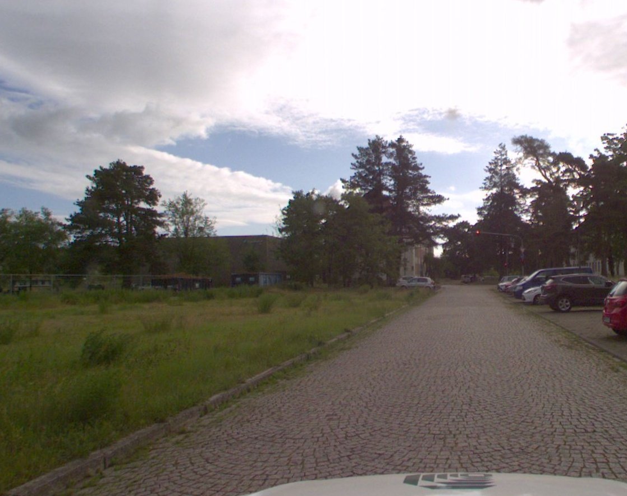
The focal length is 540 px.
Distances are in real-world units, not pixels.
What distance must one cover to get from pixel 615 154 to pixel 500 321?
2030 inches

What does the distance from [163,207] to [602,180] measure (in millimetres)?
61762

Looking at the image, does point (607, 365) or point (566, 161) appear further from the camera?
point (566, 161)

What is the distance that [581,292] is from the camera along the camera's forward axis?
20.6m

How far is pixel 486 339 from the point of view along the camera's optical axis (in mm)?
12436

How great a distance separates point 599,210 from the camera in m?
51.2

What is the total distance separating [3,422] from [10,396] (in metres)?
1.25

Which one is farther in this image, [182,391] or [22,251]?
[22,251]

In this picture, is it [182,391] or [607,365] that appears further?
[607,365]

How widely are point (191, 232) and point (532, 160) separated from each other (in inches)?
1903

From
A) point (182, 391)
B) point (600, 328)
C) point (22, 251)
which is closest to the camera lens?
point (182, 391)

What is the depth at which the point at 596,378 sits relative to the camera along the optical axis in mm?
7262

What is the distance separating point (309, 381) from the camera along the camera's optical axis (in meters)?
8.82

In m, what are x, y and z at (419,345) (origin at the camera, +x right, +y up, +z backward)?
(2.44, -2.19, -12.09)

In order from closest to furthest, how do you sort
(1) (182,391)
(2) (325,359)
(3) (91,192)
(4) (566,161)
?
1. (1) (182,391)
2. (2) (325,359)
3. (4) (566,161)
4. (3) (91,192)

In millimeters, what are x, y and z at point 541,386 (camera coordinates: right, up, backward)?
(3098, -1857, -6853)

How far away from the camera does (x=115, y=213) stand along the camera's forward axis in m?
84.1

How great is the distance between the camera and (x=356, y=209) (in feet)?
174

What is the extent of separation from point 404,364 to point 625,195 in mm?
60146

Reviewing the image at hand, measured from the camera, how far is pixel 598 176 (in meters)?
52.0

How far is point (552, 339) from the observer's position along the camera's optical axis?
1225 centimetres

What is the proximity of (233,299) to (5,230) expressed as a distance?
209 feet

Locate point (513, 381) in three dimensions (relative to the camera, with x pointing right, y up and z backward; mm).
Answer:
(2877, -1895, -7320)
